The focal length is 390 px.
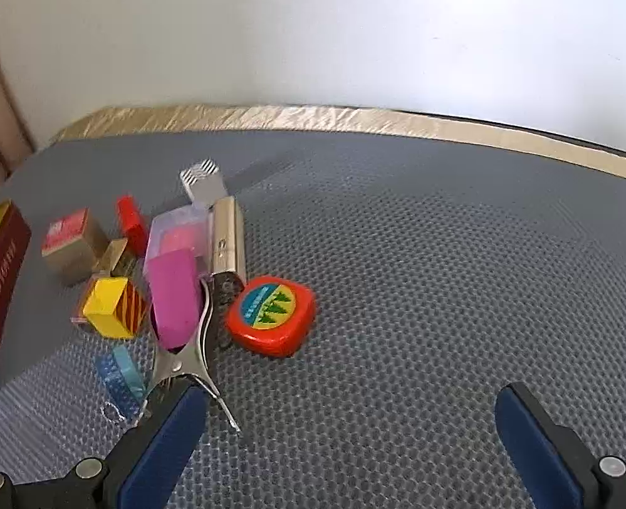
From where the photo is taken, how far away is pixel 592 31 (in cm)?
27.5

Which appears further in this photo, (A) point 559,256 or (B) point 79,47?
(B) point 79,47

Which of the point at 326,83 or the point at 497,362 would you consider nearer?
the point at 497,362

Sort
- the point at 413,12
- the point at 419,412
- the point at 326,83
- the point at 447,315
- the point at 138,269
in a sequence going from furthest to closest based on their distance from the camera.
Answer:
the point at 326,83, the point at 413,12, the point at 138,269, the point at 447,315, the point at 419,412

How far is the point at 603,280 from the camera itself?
7.66 inches

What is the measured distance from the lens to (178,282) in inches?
8.34

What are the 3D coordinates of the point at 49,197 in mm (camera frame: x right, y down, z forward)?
(-329, -74, 396)

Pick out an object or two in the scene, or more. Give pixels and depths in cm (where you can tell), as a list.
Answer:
- small red carton [67,242]: 24.9 cm
- clear pink case [177,233]
- patterned white cube [202,180]: 28.2 cm
- blue keychain [121,380]: 16.2 cm
- red block [131,224]: 26.8 cm
- gold lighter [227,242]: 23.8 cm

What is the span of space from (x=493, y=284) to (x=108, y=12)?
0.62 metres

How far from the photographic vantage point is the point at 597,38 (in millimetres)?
277

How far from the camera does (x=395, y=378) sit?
0.18 m

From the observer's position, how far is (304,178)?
0.31 metres

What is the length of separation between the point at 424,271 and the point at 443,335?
0.05m

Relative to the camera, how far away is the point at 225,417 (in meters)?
0.18

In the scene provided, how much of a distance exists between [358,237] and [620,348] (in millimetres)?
180

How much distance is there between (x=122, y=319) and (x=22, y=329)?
0.416 ft

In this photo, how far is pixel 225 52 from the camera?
18.17 inches

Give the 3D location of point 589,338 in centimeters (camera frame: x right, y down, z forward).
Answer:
(15.3, 4.6, 17.1)
